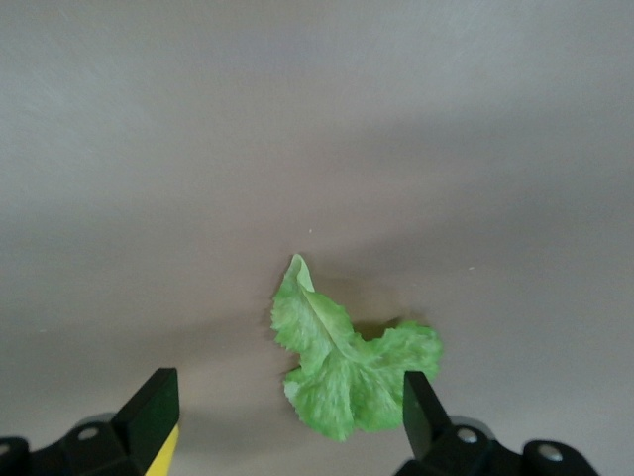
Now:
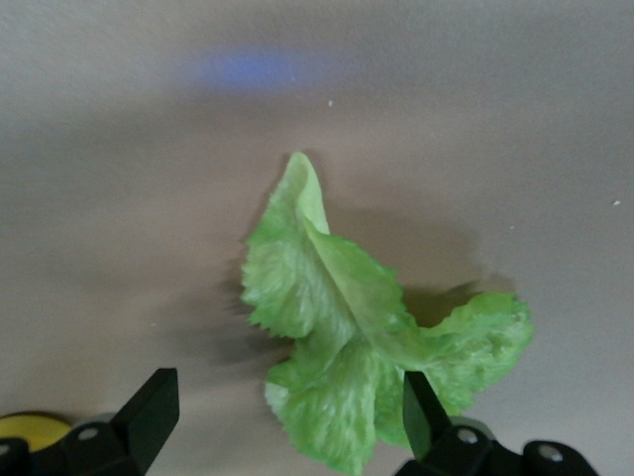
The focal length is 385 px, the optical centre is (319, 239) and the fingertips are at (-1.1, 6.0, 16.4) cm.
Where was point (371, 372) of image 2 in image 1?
[345, 372]
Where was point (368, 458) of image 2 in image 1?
[348, 431]
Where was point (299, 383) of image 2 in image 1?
[304, 381]
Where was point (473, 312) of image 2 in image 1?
[398, 332]
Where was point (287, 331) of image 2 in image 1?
[295, 347]
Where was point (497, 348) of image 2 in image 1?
[419, 356]
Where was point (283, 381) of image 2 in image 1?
[294, 379]
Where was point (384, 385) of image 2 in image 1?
[355, 382]
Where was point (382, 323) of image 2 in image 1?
[344, 338]
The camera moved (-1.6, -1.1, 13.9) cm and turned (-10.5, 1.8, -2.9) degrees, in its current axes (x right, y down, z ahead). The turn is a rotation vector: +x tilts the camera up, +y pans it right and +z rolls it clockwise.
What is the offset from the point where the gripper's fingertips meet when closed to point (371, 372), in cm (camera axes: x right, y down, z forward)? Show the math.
Same point in image 1: (345, 372)
Lens distortion: small
With the camera's turn undone = (345, 372) rotated by (10.5, -1.8, 2.9) degrees = (327, 298)
Shift in y = 298 − 372 = -74 px
Pixels from centre = 298 − 239 = 59 px
Depth = (focal length × move down − pixels from centre × move ahead) ÷ shift = (385 × (-1.1) − 59 × 13.9) ÷ (-74) = (-423.5 − 820.1) ÷ (-74) = -1243.6 ÷ (-74) = 16.8 cm
Right of the camera = (x − centre x) × depth ÷ focal length = (371 − 319) × 16.8 ÷ 385 = 2.3 cm
Down from the camera = (y − centre y) × depth ÷ focal length = (372 − 239) × 16.8 ÷ 385 = 5.8 cm
Offset = (right, down, depth) − fingertips = (2.3, 5.8, 16.8) − (-1.1, 6.0, 16.4) = (3.4, -0.2, 0.4) cm
Between the fingers? maybe
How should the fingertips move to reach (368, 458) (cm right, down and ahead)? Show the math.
Same point in image 1: (348, 431)
Lens distortion: small
With the camera's turn undone = (348, 431) rotated by (10.5, -1.8, 2.9) degrees = (327, 350)
Shift in y = 350 − 458 = -108 px
Pixels from centre = 350 − 239 = 111 px
Depth = (focal length × move down − pixels from centre × move ahead) ÷ shift = (385 × (-1.1) − 111 × 13.9) ÷ (-108) = (-423.5 − 1542.9) ÷ (-108) = -1966.4 ÷ (-108) = 18.2 cm
Right of the camera = (x − centre x) × depth ÷ focal length = (368 − 319) × 18.2 ÷ 385 = 2.3 cm
Down from the camera = (y − centre y) × depth ÷ focal length = (458 − 239) × 18.2 ÷ 385 = 10.4 cm
Offset = (right, down, depth) − fingertips = (2.3, 10.4, 18.2) − (-1.1, 6.0, 16.4) = (3.4, 4.4, 1.8) cm
Between the fingers? no
